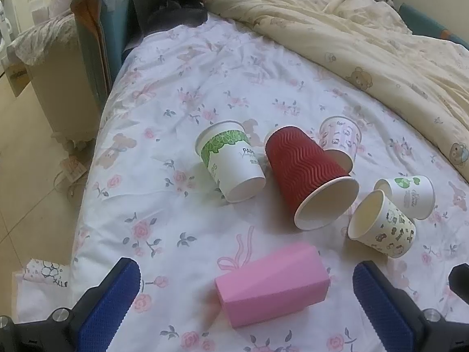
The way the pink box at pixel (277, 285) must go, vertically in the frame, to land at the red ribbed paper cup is up.
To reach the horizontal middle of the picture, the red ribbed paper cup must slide left.
